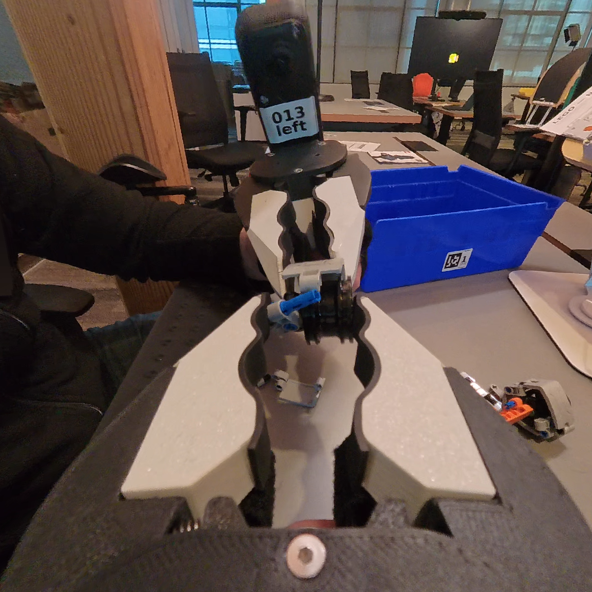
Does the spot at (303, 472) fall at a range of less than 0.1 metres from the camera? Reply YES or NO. NO
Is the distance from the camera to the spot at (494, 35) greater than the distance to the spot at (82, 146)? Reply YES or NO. YES
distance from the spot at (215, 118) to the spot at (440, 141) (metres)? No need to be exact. 2.9 metres
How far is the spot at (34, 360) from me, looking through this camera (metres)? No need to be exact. 0.3 metres
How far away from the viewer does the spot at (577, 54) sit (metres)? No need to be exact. 2.5 metres
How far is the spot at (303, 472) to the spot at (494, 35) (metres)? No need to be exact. 7.0 metres
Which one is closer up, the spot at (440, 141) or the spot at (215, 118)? the spot at (215, 118)
